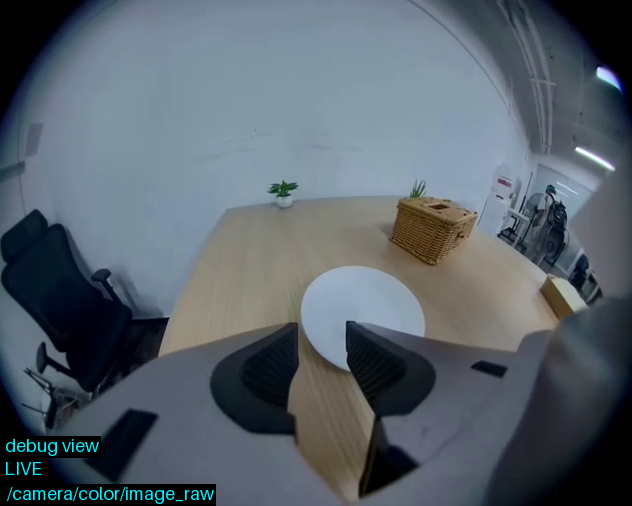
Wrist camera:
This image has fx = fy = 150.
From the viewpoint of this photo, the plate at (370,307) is 0.179 m away.
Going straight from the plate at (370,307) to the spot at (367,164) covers 0.696 m.
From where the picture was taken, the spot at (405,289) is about 0.197 m away.
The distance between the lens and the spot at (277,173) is 0.551 m.
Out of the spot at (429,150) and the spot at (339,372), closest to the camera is the spot at (339,372).
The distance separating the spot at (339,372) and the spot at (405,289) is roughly 0.145 m.
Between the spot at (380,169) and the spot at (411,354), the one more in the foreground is the spot at (411,354).
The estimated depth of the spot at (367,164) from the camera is 0.643 m.
